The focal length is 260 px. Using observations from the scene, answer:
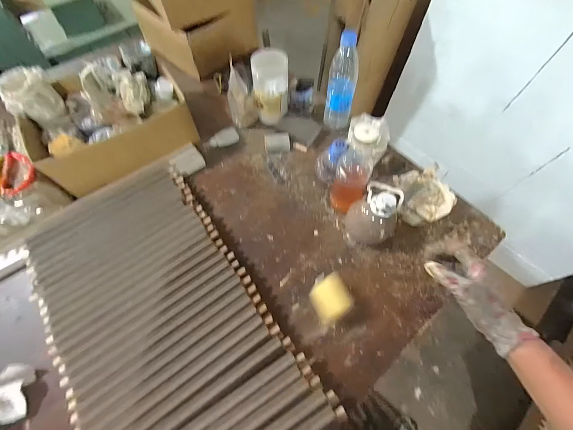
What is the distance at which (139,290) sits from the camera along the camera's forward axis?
0.451m

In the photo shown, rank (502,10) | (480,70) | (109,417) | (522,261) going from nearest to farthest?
(109,417)
(502,10)
(480,70)
(522,261)

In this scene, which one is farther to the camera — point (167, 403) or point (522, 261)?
point (522, 261)

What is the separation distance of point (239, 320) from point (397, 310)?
283mm

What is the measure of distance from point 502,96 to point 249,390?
3.299ft

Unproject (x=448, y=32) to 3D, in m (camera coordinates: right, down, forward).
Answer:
(0.477, -0.537, 0.766)

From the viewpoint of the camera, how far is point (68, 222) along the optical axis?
1.654 ft

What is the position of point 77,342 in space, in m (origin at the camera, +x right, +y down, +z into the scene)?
(-0.330, 0.201, 0.410)

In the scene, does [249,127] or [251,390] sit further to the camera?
[249,127]

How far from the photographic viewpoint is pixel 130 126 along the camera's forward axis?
22.46 inches

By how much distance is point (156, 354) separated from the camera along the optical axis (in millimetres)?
402

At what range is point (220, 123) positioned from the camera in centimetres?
78.8

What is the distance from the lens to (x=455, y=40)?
76.6 cm

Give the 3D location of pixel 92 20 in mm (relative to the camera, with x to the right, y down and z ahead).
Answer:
(-817, -821, 1093)

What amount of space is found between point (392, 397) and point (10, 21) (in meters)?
1.881

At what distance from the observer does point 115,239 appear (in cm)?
49.1

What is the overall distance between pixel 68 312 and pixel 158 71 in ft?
1.790

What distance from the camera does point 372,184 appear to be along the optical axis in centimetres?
50.2

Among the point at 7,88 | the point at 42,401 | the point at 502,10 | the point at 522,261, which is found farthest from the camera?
the point at 522,261

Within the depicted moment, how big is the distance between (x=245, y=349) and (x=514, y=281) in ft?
4.154

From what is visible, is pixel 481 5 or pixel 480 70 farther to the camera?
pixel 480 70

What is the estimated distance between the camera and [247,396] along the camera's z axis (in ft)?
1.240

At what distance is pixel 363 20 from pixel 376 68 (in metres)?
0.243
